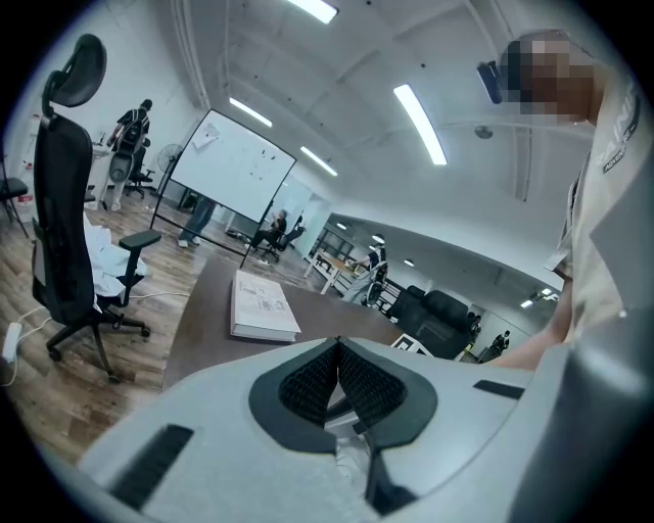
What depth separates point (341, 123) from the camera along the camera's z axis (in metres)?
3.019

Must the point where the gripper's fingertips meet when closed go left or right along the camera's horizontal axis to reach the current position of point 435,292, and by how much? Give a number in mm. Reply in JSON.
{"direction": "right", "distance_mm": 762}

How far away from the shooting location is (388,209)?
361.8 cm

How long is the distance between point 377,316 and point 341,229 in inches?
184.49

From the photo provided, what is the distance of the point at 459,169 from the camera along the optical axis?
2.266 meters

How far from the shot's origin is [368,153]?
3.624 m

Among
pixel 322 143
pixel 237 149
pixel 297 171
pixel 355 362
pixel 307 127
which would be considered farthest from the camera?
pixel 297 171

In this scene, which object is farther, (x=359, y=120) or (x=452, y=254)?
(x=452, y=254)

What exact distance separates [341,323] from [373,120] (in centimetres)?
380.2

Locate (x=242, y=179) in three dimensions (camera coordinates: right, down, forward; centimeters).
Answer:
(-100.1, -92.4, 147.2)

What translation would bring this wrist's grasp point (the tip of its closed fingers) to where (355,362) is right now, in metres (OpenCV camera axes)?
(0.007, 0.011, -0.022)

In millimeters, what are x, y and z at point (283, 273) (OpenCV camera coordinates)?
(-1022, 248, 3166)

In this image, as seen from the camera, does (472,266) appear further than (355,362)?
Yes

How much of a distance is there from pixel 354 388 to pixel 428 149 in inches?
100.39

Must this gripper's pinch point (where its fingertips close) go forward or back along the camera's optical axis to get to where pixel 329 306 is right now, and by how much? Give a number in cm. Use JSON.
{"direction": "forward", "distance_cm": 65.4}

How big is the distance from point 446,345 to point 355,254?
4.751m

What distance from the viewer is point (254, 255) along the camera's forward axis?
3.162 metres

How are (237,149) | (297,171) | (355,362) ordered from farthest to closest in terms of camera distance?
(297,171)
(237,149)
(355,362)

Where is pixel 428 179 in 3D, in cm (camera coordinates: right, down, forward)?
(225.1, -192.4, 301.4)

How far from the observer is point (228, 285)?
1.466 feet

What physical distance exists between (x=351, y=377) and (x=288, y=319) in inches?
14.23

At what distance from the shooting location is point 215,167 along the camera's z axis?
1.284 m

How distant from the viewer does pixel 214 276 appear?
1.433 ft

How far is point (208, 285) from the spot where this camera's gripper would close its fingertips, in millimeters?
461

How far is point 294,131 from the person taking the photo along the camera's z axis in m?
3.816

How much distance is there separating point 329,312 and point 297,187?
195.64 inches

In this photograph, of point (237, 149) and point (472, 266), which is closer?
point (237, 149)
